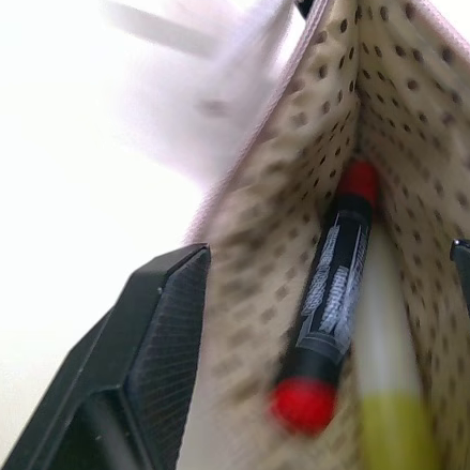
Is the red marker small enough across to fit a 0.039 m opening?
yep
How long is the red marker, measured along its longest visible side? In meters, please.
0.105 m
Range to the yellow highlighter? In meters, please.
0.145 m
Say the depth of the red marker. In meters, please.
0.147 m
